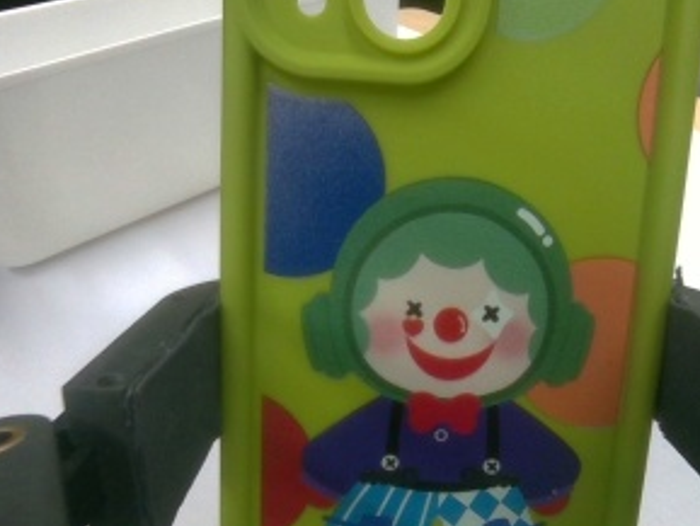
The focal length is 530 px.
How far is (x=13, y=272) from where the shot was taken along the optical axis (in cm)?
28.4

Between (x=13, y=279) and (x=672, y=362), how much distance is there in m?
0.30

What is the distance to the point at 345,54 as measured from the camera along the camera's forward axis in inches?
2.96

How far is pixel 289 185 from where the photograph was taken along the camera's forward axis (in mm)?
79

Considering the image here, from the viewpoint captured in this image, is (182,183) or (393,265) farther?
(182,183)

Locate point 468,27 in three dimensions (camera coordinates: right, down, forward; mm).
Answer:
(17, -33, 72)

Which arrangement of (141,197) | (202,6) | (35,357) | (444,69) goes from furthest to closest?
1. (202,6)
2. (141,197)
3. (35,357)
4. (444,69)

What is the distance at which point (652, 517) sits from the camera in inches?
6.39

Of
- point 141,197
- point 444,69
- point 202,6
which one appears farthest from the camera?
point 202,6

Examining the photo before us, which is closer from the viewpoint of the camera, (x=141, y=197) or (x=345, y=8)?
(x=345, y=8)

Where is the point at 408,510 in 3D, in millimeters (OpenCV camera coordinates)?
(9, 40, 84)

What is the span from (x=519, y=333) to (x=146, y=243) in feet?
0.83

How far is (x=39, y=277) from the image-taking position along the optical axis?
0.28m

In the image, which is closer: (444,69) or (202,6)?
(444,69)

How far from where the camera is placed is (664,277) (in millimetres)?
76

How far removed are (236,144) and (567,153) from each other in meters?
0.05

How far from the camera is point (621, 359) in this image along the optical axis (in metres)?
0.08

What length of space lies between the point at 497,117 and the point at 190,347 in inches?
2.12

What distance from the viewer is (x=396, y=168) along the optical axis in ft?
0.25

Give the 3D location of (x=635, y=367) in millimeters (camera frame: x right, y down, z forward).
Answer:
(44, 16, 78)

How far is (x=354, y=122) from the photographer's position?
0.08 m

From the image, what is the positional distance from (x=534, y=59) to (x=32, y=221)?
264mm
